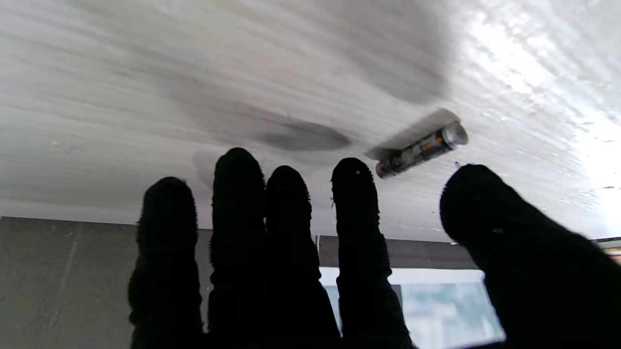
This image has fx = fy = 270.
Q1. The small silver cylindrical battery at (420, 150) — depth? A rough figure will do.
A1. about 4 in

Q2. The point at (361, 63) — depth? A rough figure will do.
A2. about 3 in

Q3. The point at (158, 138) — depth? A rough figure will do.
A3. about 4 in

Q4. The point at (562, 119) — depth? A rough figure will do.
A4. about 4 in

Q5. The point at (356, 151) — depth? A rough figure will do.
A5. about 5 in

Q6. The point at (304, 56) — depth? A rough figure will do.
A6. about 3 in

